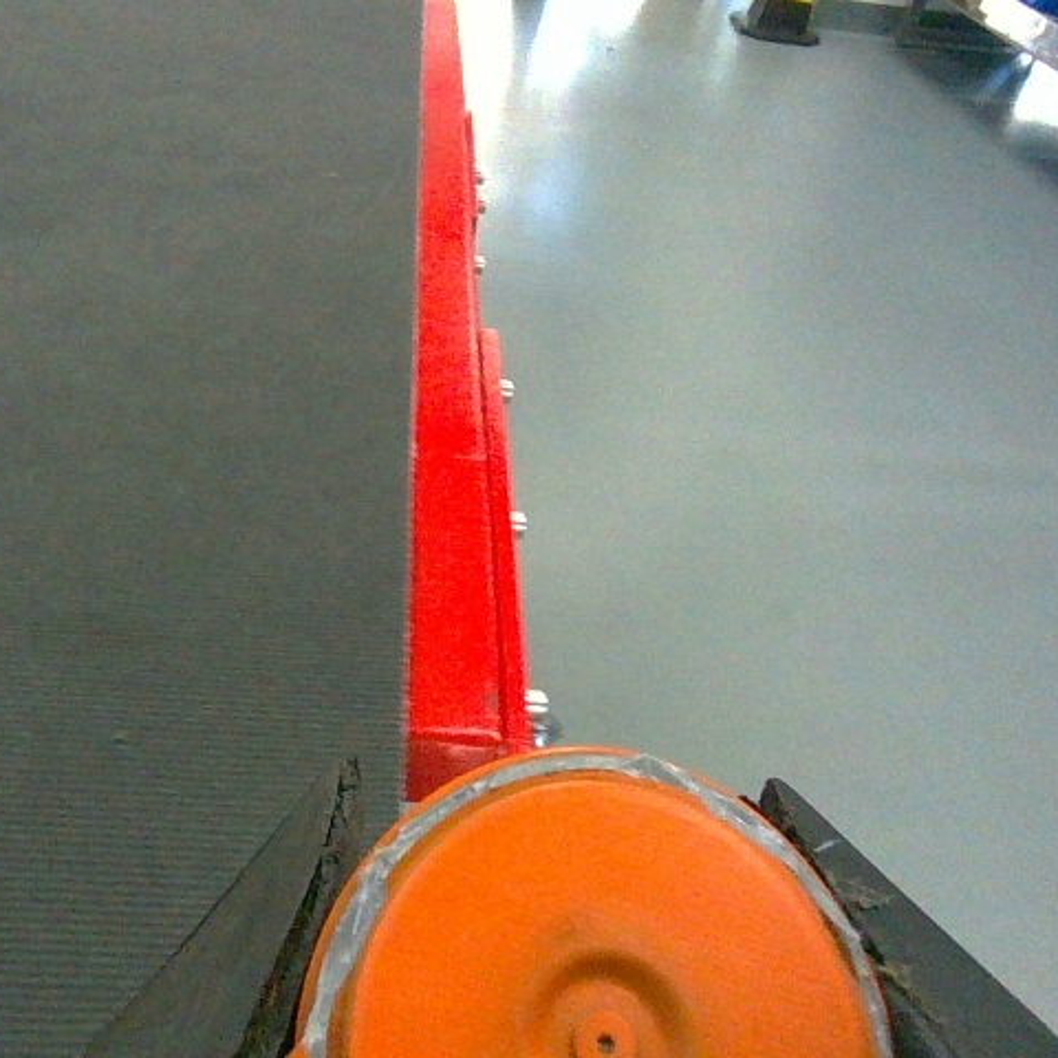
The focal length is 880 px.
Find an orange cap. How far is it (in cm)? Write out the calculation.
Position in the image: (594, 937)
Edge pixels: (338, 902), (840, 902)
Size in pixels = 840 − 338 = 502 px
Physical size ≈ 4.0 cm
Distance = focal length × physical size ÷ size in pixels = 880 × 4.0 ÷ 502 = 7.0 cm
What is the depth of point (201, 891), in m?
0.232
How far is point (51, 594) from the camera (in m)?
0.292
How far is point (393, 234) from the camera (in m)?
0.488
